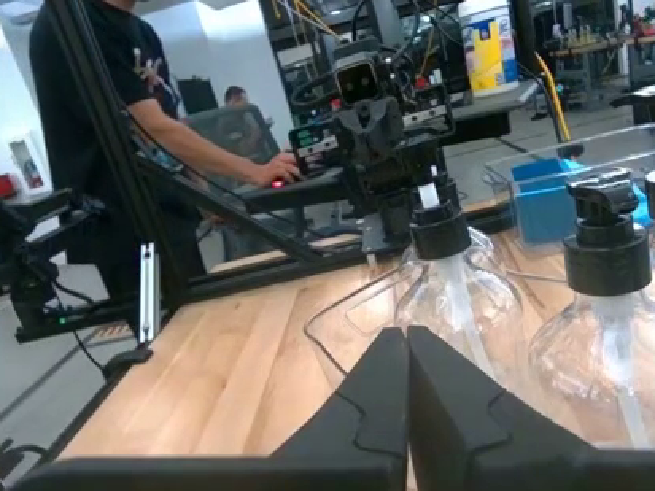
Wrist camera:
**Question:** What's the distance to the spot at pixel (539, 429) from the camera position?
A. 62 millimetres
B. 125 millimetres
**Answer:** A

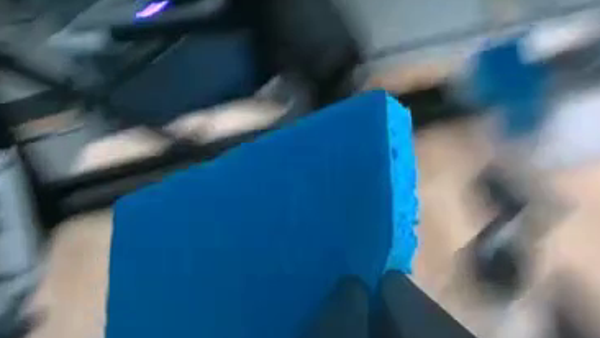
**Question:** What's the distance to the spot at pixel (509, 263) from the camera position?
A. 237 millimetres
B. 111 millimetres
**Answer:** A

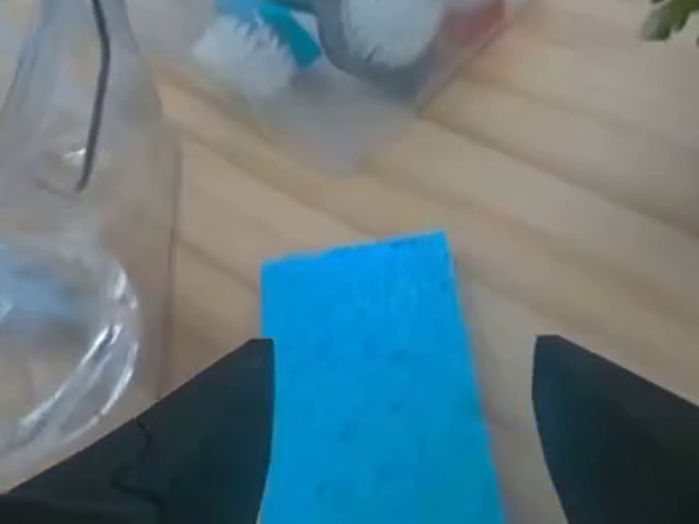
**Question:** What's the distance to the spot at pixel (150, 475) from the camera position?
A. 18 millimetres
B. 60 millimetres
C. 111 millimetres
D. 33 millimetres
**Answer:** B

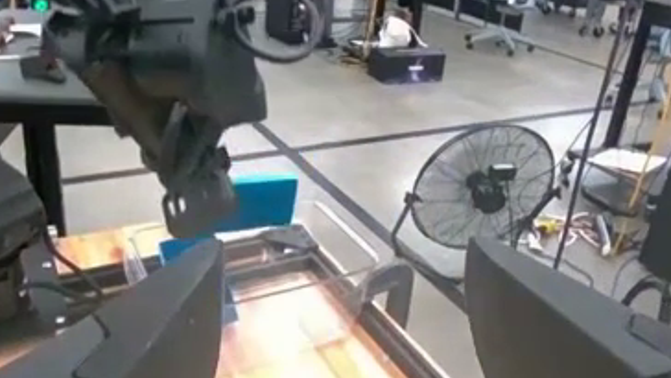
**Question:** What's the distance to the spot at pixel (651, 262) from the camera position?
A. 1230 millimetres
B. 2429 millimetres
**Answer:** B

